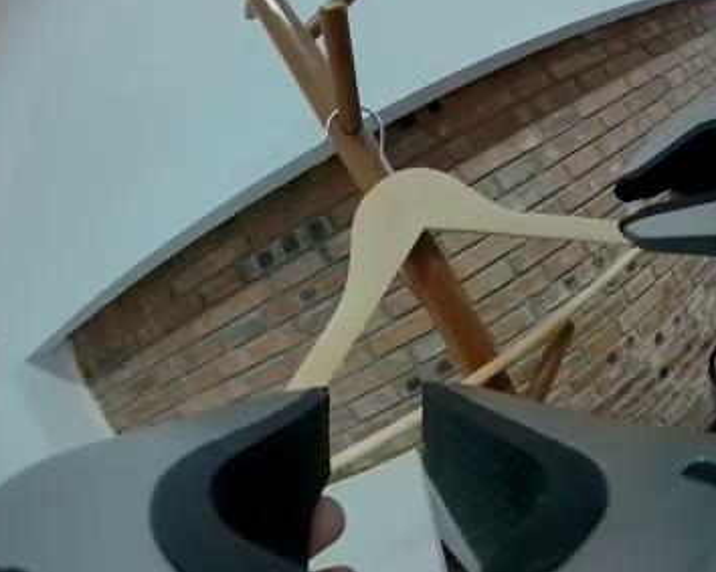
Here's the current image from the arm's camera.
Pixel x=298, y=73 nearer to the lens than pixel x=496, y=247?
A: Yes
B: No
A
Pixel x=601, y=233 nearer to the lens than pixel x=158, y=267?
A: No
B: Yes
B
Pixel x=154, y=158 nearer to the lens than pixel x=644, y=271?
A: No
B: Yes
B
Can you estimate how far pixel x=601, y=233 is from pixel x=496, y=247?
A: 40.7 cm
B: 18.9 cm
A
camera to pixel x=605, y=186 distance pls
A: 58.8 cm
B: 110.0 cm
A
